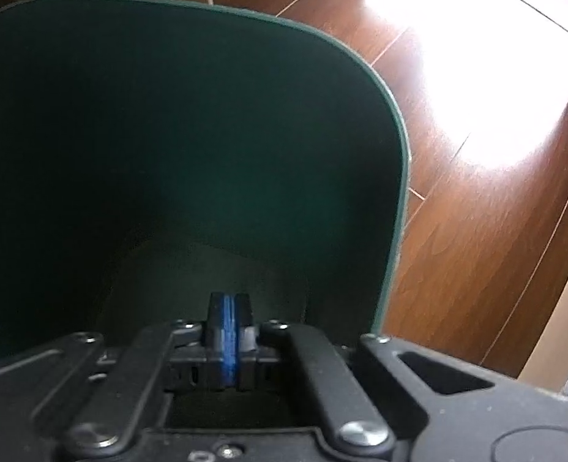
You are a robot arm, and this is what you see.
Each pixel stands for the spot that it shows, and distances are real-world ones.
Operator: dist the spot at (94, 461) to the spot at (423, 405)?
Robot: 4.9 centimeters.
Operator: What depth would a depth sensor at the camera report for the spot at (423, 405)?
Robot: 6.5 centimeters.
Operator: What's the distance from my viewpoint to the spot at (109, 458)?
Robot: 4.9 centimeters.
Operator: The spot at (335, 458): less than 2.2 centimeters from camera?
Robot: No.
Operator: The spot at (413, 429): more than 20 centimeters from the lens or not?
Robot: No.
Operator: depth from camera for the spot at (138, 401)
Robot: 6.4 centimeters.
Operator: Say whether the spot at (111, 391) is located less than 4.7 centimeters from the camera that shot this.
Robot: No.
